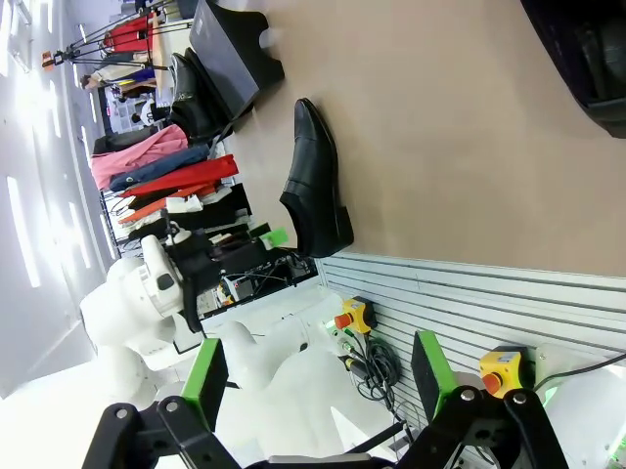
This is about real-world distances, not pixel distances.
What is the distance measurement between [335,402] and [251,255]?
0.94m

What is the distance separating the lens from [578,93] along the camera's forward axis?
166 mm

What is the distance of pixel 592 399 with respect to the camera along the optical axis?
33.0 cm

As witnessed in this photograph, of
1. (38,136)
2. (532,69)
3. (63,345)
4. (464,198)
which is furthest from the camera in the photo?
(38,136)

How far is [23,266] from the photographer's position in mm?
2472

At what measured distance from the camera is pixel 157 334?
0.50 m

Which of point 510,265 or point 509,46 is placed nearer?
point 509,46

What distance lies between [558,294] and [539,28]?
0.39 metres

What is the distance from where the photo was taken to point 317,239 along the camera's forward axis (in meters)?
0.59

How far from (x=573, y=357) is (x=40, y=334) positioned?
3479 millimetres

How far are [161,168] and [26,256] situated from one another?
2027 mm

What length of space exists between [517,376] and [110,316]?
2.052ft

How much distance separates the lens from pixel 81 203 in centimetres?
474.2

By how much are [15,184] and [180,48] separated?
217.0 cm

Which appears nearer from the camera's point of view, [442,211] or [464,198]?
[464,198]

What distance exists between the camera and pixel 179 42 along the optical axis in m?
2.94

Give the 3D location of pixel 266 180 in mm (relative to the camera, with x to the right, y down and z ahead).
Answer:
(-131, -163, 939)

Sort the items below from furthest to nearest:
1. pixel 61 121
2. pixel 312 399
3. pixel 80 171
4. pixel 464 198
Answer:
pixel 80 171
pixel 61 121
pixel 312 399
pixel 464 198

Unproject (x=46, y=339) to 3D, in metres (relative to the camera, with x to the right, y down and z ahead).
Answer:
(-2.421, 0.889, 2.463)

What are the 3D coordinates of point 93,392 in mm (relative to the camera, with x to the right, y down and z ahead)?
(-1218, 832, 1560)

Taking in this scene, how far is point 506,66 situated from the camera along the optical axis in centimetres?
26.5

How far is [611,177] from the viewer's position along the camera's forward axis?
0.21 meters

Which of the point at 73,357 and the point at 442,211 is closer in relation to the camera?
the point at 442,211
